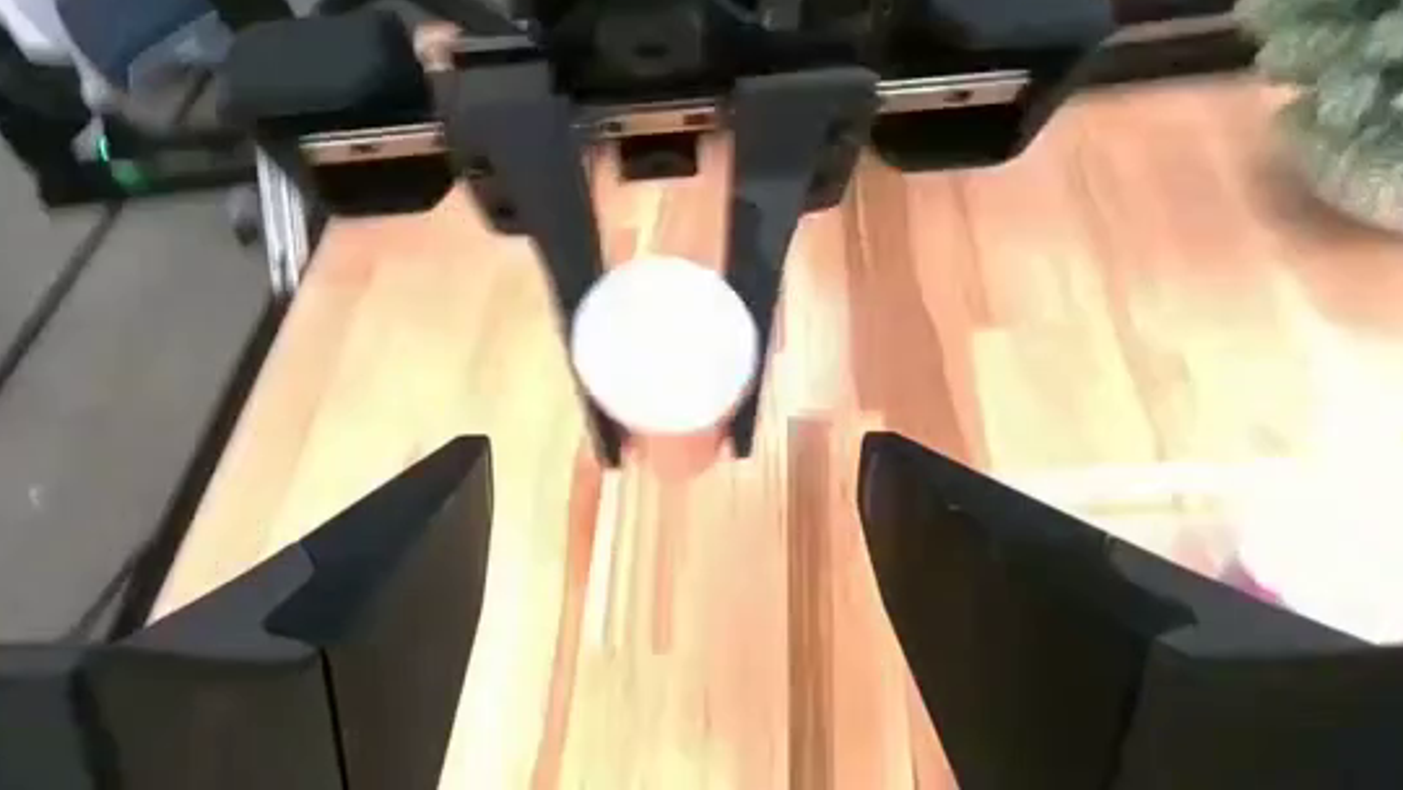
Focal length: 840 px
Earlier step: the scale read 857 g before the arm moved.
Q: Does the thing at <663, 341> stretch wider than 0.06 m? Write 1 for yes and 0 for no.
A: 0
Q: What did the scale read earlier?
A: The scale read 857 g.
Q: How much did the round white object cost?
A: I can't tell its price from the photo.
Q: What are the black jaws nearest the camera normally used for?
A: They are used for gripping and holding objects.
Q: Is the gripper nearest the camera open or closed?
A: The gripper nearest the camera is open.
